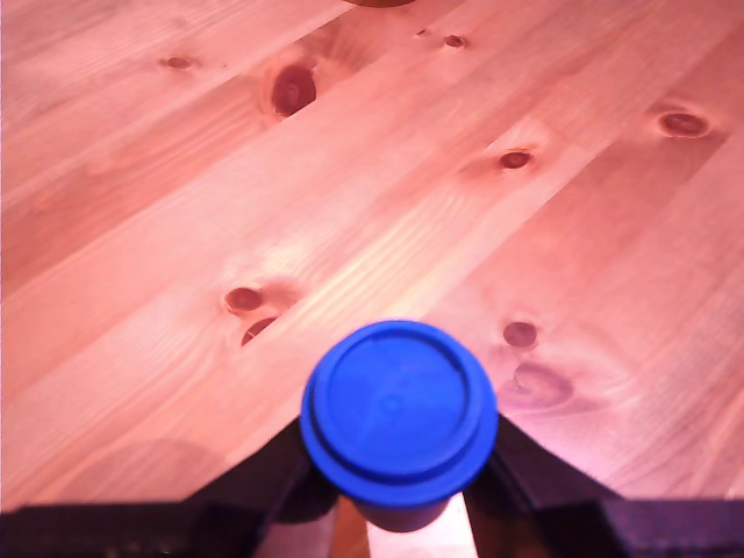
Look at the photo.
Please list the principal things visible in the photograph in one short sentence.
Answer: The photograph shows a round blue-topped object, dark gripper fingers and a wooden surface with knots.
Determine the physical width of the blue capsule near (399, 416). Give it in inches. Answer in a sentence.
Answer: The blue capsule near (399, 416) is roughly 1.3 inches across.
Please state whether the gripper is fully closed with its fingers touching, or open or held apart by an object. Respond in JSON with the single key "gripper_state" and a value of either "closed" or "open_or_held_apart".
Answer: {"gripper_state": "open_or_held_apart"}
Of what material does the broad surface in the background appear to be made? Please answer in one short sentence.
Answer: The surface appears to be made of knotty wood.
